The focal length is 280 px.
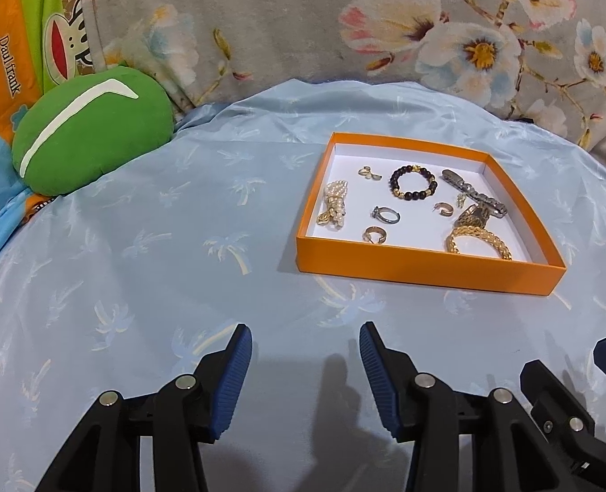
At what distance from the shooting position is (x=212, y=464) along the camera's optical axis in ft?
0.311

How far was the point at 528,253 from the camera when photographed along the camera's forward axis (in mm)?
187

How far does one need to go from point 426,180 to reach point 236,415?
28.6 cm

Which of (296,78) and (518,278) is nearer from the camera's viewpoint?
(518,278)

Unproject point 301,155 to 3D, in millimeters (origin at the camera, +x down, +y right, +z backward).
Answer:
(-116, -2, -341)

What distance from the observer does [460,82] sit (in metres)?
0.387

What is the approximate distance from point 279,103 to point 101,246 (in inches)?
14.07

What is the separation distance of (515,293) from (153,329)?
0.845 ft

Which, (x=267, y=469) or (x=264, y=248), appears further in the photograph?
(x=264, y=248)

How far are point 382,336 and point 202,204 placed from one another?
0.211 meters

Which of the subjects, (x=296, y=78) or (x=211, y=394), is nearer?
(x=211, y=394)

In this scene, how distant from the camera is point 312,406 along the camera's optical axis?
0.389 ft

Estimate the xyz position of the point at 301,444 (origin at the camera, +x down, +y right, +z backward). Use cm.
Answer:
(9.2, -0.1, -10.4)

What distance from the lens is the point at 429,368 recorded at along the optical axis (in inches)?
5.04

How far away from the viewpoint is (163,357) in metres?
0.140

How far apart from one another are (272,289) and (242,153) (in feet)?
0.775

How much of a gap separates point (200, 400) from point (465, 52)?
57.4 cm

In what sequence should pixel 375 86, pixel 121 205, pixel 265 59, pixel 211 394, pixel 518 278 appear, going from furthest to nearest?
pixel 265 59
pixel 375 86
pixel 121 205
pixel 518 278
pixel 211 394

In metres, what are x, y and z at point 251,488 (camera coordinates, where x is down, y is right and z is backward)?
(0.109, -0.024, -0.086)

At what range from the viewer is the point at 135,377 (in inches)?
5.04

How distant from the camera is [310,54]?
40.9 centimetres

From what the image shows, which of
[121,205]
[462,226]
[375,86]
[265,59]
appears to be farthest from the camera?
[265,59]

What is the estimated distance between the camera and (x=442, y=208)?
0.242 metres
